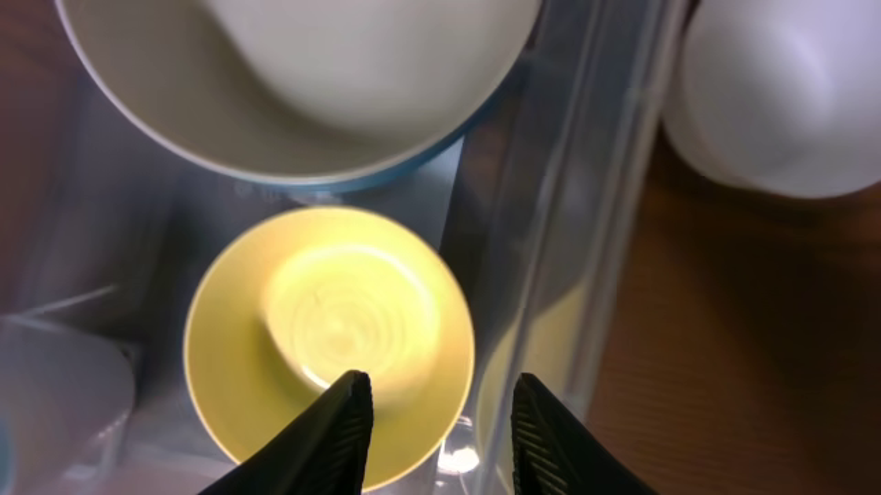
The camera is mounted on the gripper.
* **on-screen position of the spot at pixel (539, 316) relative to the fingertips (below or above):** above
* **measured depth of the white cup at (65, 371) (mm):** 235
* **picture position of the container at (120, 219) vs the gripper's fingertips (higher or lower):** higher
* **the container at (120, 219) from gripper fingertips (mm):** 234
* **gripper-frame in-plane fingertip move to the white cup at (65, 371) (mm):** left by 198, down by 88
